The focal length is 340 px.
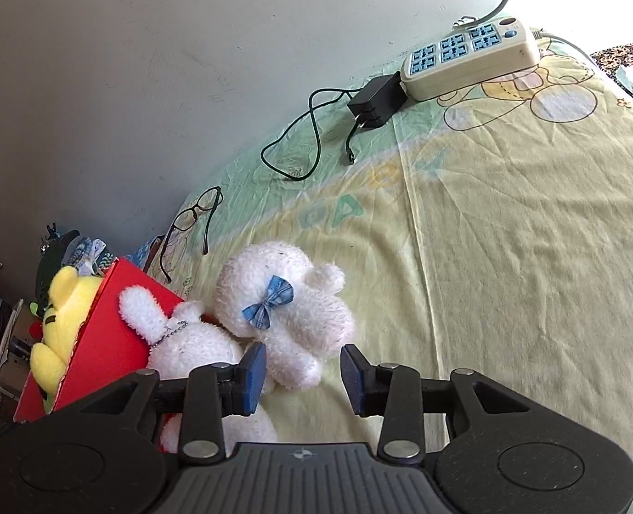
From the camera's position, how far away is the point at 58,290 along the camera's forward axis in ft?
0.679

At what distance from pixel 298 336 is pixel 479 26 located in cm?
40.6

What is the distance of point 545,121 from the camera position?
0.726ft

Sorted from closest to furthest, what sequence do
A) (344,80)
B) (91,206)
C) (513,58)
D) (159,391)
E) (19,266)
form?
(159,391)
(513,58)
(344,80)
(91,206)
(19,266)

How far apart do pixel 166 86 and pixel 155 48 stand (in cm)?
8.5

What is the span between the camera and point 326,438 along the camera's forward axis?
0.629 ft

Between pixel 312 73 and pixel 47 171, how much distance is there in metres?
0.807

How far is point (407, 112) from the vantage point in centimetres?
36.2

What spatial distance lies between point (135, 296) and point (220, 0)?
484 millimetres

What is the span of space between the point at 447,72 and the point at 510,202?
19.3 centimetres

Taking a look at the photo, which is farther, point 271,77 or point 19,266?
point 19,266

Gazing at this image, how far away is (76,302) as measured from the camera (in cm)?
22.3

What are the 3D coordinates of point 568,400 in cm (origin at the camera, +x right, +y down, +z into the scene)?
(12.0, 6.6, 11.8)

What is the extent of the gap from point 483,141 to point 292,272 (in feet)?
0.638

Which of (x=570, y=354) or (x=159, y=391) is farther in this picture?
(x=570, y=354)

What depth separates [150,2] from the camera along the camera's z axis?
0.420 metres

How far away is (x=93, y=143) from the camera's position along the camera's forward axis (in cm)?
67.2

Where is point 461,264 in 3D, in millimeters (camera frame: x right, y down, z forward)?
(94, 4, 208)

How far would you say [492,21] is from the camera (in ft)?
0.992

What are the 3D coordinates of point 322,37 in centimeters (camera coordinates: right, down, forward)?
(1.2, -35.4, 47.1)

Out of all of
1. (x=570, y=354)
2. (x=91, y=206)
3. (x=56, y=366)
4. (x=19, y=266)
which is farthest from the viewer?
(x=19, y=266)

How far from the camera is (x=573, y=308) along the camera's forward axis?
142 millimetres

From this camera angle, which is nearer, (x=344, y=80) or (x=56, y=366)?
(x=56, y=366)
